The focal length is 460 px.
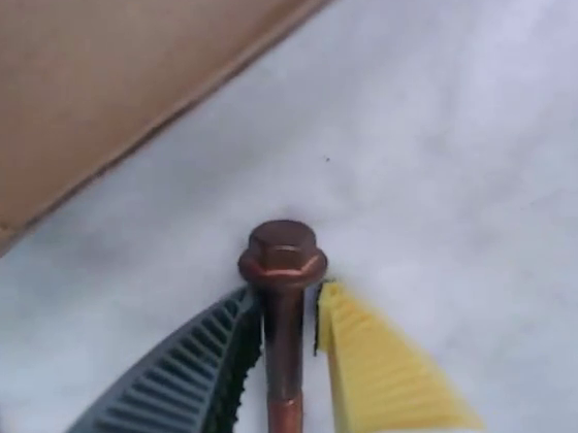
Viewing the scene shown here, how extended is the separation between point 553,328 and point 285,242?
7.9 centimetres

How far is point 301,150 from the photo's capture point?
0.372ft

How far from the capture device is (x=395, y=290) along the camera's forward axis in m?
0.13

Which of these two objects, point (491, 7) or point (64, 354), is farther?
point (64, 354)

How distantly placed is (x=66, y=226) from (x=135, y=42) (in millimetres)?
51

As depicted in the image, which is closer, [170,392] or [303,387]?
[170,392]

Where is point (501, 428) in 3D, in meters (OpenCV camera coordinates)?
(0.063, 0.063, 0.138)

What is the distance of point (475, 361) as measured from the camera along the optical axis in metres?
0.13

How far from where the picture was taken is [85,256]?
127 mm

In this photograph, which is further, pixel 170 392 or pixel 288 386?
pixel 288 386

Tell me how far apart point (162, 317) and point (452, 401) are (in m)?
0.08

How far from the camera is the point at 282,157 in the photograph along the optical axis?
0.375 feet

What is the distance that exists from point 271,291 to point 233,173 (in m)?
0.03

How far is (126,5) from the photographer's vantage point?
103mm

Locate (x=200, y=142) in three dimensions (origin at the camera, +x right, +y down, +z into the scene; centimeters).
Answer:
(-2.2, -1.8, 11.4)

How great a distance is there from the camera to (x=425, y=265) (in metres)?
0.12

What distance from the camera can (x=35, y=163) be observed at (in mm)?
117

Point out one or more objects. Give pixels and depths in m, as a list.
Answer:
- copper bolt (281, 263): 0.109 m
- cardboard box (94, 84): 0.110 m
